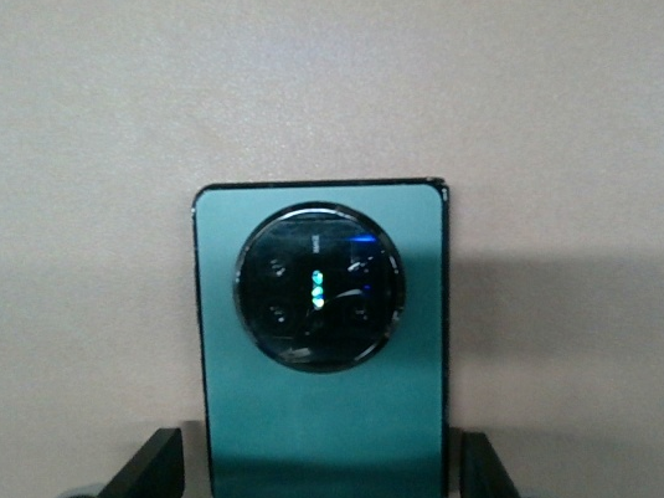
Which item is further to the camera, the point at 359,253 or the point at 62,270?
the point at 62,270

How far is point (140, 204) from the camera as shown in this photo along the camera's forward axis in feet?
0.49

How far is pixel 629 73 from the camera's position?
132 mm

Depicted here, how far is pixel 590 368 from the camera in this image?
13.8cm

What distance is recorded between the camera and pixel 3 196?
15.3 centimetres

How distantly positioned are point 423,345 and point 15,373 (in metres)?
0.13

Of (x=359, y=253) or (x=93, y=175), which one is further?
(x=93, y=175)

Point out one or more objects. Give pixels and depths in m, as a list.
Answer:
- long dark-green phone [322, 391]: 0.138 m

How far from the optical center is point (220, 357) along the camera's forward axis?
0.14 m

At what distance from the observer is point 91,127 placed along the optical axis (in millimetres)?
149

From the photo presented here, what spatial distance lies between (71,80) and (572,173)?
150 mm

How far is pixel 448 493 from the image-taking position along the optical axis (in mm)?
144

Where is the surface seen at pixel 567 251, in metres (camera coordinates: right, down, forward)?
(0.069, 0.001, 0.136)

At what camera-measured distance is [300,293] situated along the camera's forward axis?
131 mm

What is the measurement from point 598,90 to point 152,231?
0.14m

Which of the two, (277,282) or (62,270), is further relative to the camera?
(62,270)

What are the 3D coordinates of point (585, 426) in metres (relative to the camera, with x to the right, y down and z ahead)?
(0.077, 0.054, 0.139)

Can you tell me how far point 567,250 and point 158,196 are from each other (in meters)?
0.12
